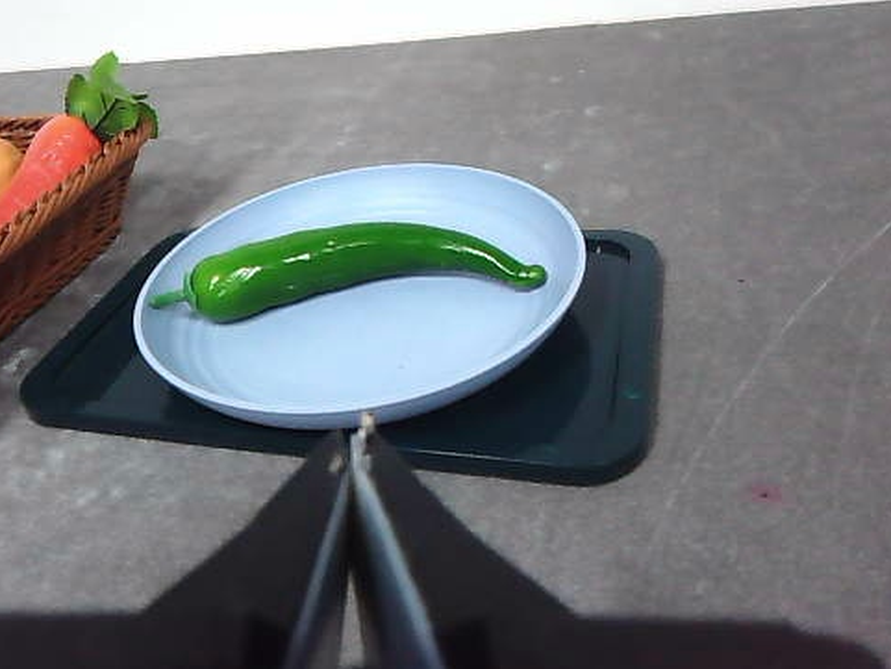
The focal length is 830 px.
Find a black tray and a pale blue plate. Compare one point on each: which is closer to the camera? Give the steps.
Black tray: pixel (565, 419), depth: about 30.0 cm
Pale blue plate: pixel (397, 349), depth: about 35.1 cm
Depths: 30.0 < 35.1
Closer: black tray
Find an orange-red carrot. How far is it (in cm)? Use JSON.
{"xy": [63, 145], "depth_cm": 45.4}
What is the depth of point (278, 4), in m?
0.776
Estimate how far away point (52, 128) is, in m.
0.462
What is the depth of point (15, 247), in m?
0.384
